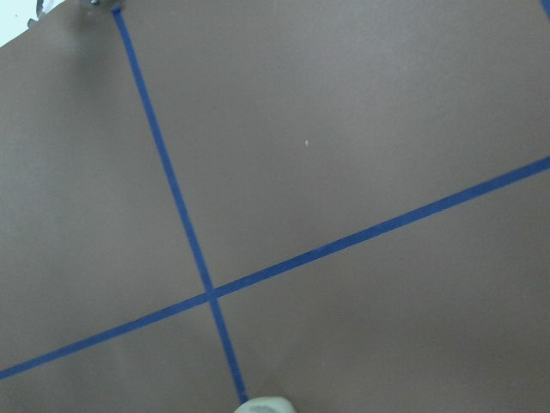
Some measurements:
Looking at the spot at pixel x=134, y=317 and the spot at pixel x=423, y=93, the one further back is the spot at pixel x=134, y=317.
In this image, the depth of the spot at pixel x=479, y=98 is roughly 36.4 cm.
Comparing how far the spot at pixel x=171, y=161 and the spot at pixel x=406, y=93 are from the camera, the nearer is the spot at pixel x=406, y=93.
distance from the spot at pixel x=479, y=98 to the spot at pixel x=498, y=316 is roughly 19.6 cm
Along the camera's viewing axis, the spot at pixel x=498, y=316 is 34.8 cm out.
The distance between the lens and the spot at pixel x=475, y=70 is 36.7 cm.
